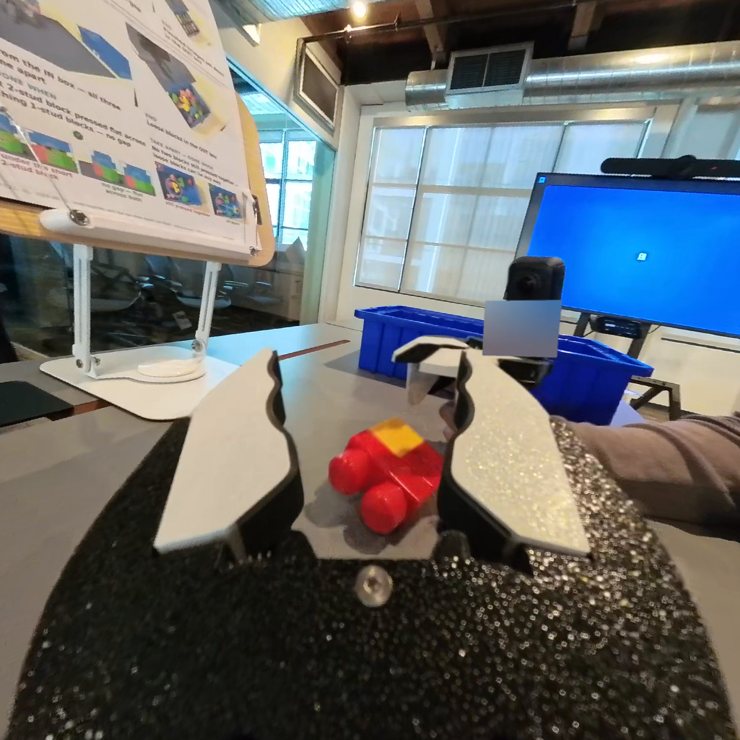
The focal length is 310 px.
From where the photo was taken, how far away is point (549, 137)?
344.3cm

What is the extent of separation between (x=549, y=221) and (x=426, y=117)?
2469 millimetres

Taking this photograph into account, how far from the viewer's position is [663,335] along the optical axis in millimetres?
3313

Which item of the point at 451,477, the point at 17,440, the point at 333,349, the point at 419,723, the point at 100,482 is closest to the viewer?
the point at 419,723

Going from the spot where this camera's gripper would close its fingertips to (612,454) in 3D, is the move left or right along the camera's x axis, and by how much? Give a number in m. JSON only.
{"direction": "right", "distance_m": 0.209}

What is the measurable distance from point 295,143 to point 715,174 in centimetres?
457.5

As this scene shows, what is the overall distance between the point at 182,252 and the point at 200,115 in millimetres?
175

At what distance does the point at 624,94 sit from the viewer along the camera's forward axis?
2632 millimetres

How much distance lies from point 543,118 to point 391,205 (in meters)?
1.886

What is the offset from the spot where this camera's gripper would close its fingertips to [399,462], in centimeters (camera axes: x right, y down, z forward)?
(2.0, 7.4, 7.3)

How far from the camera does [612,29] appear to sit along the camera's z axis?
9.045ft

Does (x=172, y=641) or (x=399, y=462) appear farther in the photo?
(x=399, y=462)

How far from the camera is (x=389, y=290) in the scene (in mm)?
4420

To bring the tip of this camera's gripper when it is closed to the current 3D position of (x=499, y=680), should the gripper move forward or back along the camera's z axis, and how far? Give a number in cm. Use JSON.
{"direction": "back", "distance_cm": 10.3}

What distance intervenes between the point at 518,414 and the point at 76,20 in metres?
0.463

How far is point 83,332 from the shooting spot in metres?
0.317

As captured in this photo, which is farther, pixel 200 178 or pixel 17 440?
pixel 200 178

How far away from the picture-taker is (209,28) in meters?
0.400

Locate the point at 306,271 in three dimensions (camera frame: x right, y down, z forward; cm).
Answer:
(-88.9, -138.6, 435.3)

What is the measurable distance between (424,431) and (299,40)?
4.278 m

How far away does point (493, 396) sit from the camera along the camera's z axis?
0.098m

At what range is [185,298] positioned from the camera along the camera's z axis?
10.131 feet

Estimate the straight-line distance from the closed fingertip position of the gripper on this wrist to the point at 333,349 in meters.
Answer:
0.520

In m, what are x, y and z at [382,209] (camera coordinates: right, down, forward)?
(0.174, -2.224, 4.301)

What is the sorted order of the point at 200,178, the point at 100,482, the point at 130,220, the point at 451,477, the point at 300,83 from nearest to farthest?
the point at 451,477
the point at 100,482
the point at 130,220
the point at 200,178
the point at 300,83

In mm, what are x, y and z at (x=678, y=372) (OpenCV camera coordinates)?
(3290, 31, 3310)

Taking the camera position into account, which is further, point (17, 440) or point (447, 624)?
point (17, 440)
